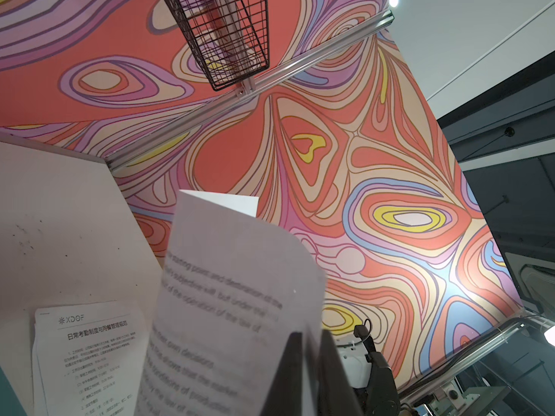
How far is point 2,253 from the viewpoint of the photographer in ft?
1.329

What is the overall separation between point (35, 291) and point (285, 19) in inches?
26.79

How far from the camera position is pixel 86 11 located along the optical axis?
1.326ft

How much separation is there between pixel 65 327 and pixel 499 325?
3.660 ft

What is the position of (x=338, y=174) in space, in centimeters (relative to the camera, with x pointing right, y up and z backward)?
(19.7, 10.0, -78.6)

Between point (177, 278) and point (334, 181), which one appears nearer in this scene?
point (177, 278)

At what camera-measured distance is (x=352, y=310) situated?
785mm

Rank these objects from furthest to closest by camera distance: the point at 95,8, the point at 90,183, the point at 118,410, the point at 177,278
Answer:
the point at 90,183, the point at 118,410, the point at 95,8, the point at 177,278

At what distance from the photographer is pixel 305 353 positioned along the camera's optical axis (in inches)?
3.47

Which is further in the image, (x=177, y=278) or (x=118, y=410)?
(x=118, y=410)

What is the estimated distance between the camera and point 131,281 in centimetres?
61.2

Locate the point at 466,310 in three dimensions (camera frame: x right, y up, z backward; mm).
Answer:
(617, -313, -770)

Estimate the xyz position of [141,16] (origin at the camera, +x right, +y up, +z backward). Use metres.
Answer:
(-0.223, 0.301, -0.450)

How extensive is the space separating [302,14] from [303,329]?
0.715m

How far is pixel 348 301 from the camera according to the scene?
2.577ft

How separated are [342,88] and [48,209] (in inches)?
30.19

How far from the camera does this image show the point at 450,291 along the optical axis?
0.771m

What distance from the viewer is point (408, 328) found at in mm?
779

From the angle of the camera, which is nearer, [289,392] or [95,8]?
[289,392]

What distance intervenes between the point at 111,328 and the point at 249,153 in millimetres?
515

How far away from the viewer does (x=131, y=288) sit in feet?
1.966

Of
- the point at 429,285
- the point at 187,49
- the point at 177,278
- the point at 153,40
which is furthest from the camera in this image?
the point at 429,285

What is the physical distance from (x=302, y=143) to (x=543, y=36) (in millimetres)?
1704
